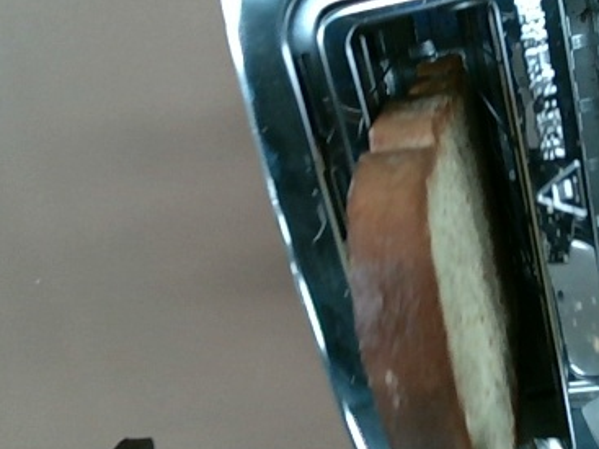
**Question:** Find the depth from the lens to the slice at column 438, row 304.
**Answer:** In camera coordinates, the slice at column 438, row 304 has a depth of 4.9 inches.

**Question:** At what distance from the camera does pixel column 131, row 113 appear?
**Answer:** The distance between the lens and pixel column 131, row 113 is 14.3 inches.

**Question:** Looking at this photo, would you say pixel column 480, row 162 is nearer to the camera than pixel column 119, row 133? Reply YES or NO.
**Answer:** YES.

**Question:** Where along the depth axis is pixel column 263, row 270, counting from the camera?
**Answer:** The camera sees pixel column 263, row 270 at a depth of 15.1 inches.

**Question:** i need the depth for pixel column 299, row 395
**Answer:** The scene depth at pixel column 299, row 395 is 16.1 inches.

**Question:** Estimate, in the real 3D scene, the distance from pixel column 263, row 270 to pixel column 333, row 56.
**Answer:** The Euclidean distance from pixel column 263, row 270 to pixel column 333, row 56 measures 9.4 inches.

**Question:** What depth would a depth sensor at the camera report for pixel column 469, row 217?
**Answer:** Looking through the camera, pixel column 469, row 217 is about 6.0 inches away.

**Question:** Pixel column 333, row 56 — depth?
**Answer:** In this image, the depth of pixel column 333, row 56 is roughly 6.1 inches.

